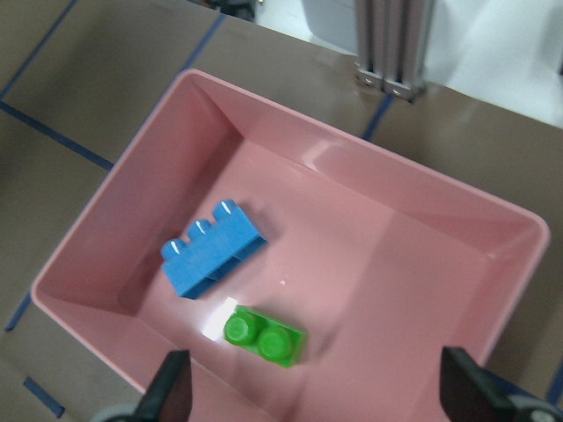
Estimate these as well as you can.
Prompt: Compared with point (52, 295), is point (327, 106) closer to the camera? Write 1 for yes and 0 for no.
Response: 0

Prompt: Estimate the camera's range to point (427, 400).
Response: 33 centimeters.

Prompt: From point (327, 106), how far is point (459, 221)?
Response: 19 centimeters.

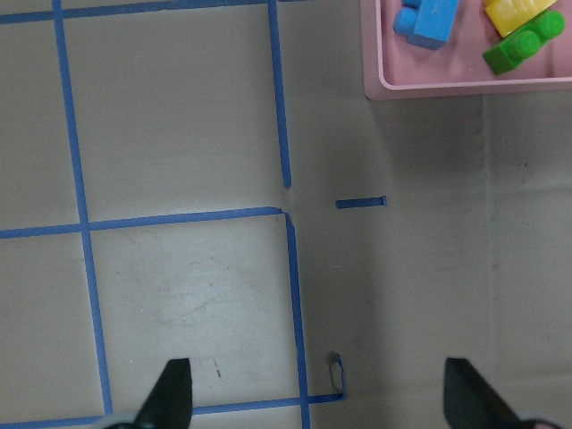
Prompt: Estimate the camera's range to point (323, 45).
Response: 48 centimeters.

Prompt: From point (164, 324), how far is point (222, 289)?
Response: 9 centimeters.

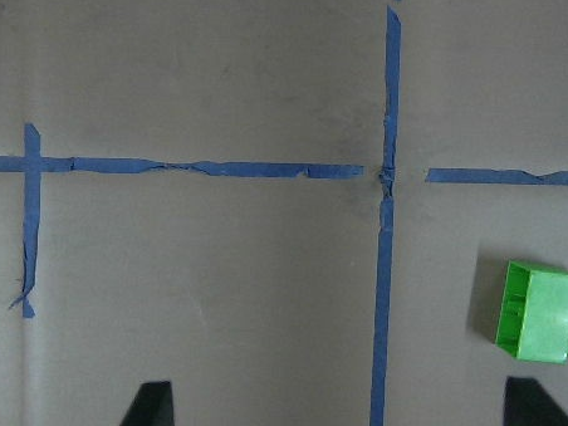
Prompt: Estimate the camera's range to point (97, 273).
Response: 40 centimeters.

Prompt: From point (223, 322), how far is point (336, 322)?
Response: 8 centimeters.

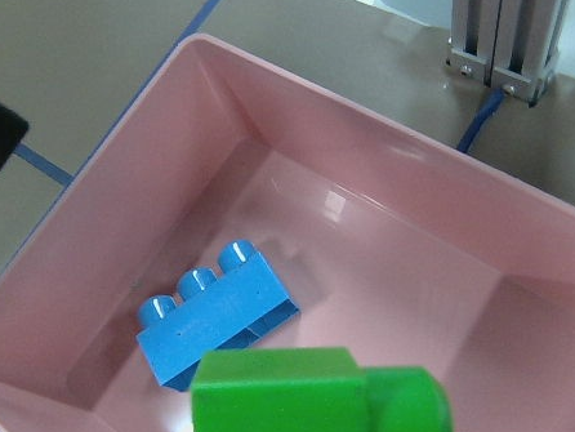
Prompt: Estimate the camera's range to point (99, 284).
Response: 40 centimeters.

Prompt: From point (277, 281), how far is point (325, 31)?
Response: 22 centimeters.

